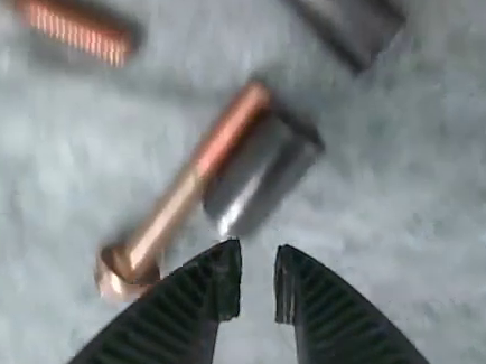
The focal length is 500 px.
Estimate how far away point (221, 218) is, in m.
0.140
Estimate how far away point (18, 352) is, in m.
0.177
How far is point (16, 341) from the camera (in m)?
0.175
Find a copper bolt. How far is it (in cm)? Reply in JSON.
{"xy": [125, 272], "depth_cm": 14.9}
